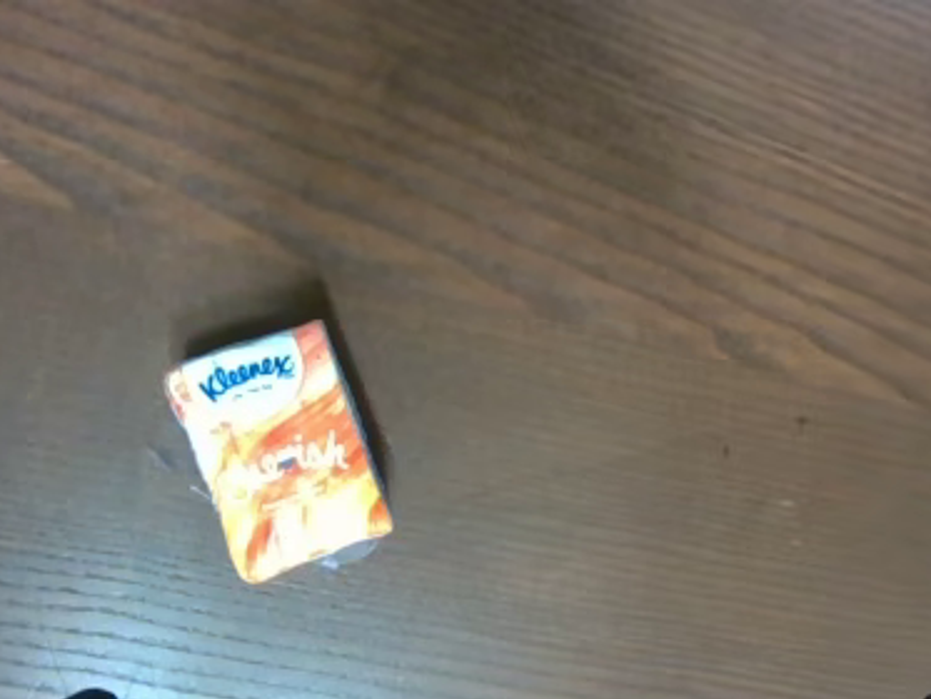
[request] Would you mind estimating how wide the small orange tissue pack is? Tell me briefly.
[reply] That'd be about 2.0 in.
